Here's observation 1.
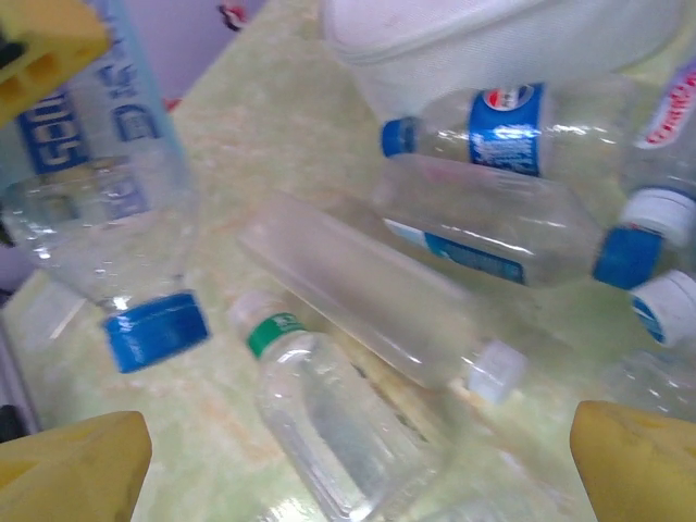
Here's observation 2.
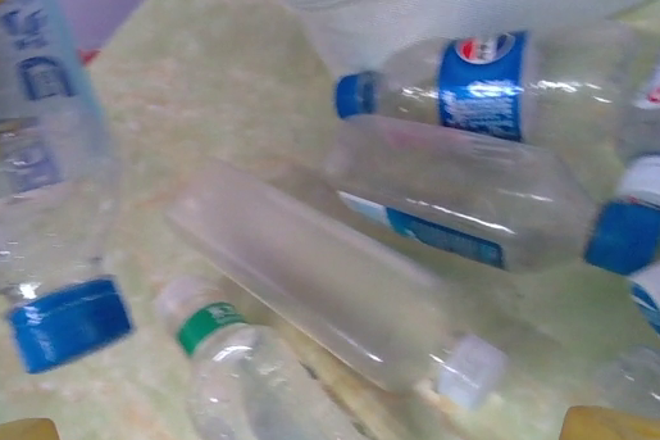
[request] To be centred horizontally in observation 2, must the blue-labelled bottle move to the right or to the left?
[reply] Right.
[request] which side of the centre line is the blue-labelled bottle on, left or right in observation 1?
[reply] Left.
